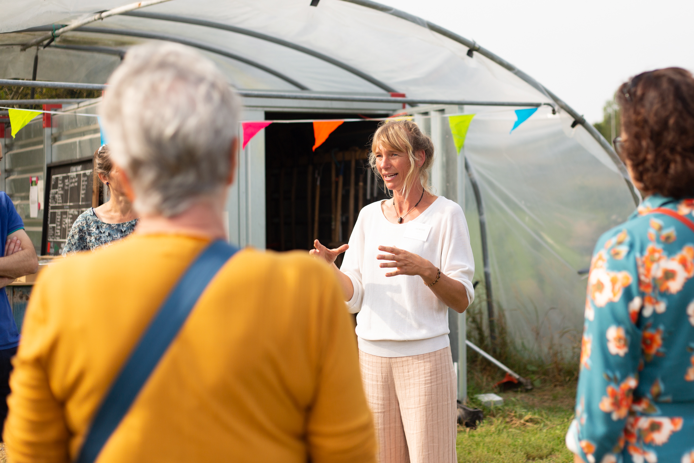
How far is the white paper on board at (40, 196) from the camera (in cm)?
589.1
